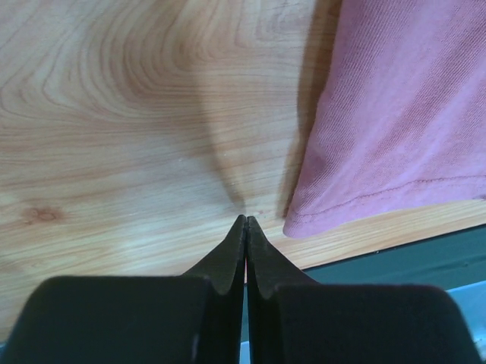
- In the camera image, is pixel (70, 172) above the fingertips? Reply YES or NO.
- YES.
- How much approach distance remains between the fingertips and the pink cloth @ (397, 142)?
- Around 0.6 inches forward.
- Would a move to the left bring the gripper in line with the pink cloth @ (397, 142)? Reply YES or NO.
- NO
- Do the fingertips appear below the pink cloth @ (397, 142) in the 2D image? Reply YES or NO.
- YES.
